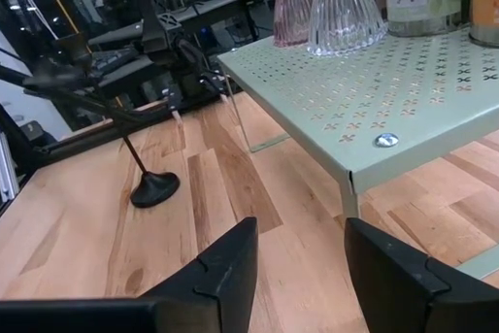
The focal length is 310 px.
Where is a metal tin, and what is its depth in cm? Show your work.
Location: (418, 17)
Edges: (388, 18), (461, 18)
Size in pixels = 461 - 388 = 73 px
Physical size ≈ 5.1 cm
Depth = focal length * physical size / size in pixels = 310 * 5.1 / 73 = 21.7 cm
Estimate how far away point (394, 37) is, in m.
0.253
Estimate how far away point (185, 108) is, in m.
0.667
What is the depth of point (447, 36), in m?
0.220
